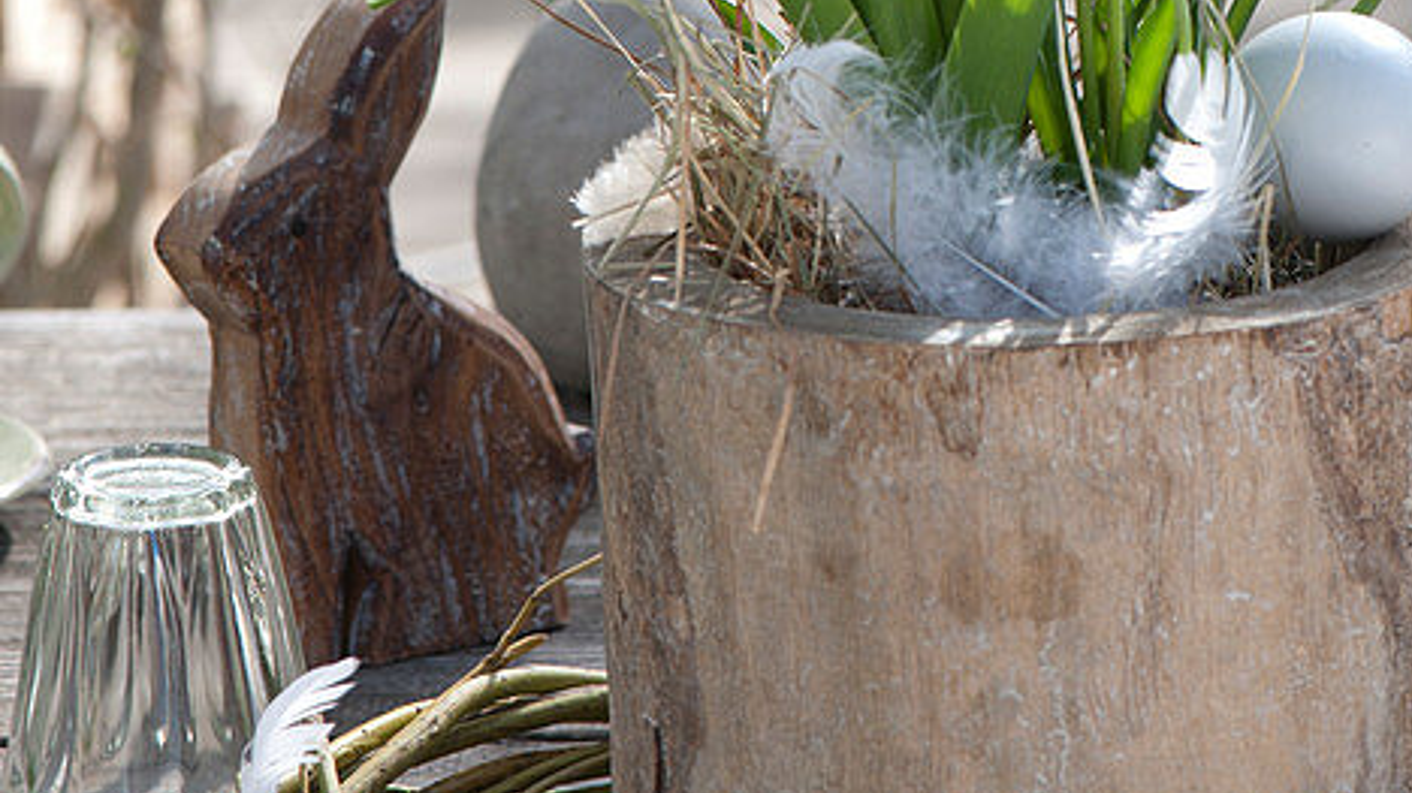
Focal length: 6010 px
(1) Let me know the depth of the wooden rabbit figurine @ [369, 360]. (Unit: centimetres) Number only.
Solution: 108.9
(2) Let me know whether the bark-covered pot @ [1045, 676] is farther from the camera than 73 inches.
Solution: no
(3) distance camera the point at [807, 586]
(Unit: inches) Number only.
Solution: 35.7
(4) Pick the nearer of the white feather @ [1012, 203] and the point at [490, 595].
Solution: white feather @ [1012, 203]
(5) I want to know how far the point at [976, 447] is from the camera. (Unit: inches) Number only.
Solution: 35.2
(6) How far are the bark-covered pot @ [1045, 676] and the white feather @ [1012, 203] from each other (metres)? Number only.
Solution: 0.072
